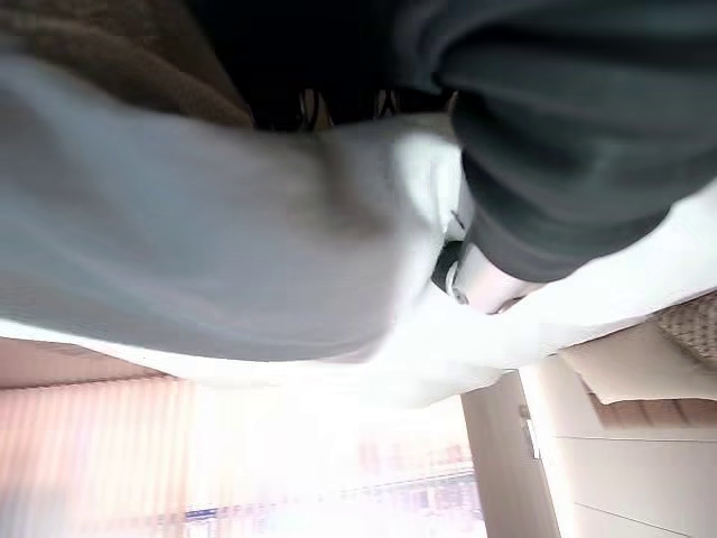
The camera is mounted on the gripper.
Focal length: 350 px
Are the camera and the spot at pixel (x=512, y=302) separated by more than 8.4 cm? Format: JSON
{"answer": true}
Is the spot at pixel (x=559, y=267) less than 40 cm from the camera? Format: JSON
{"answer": true}
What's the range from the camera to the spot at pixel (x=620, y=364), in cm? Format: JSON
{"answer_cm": 91.7}
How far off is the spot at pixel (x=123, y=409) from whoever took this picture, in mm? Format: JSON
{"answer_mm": 1624}
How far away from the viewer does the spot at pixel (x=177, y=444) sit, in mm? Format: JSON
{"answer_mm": 1580}
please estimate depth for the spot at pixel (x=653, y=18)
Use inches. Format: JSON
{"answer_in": 3.9}
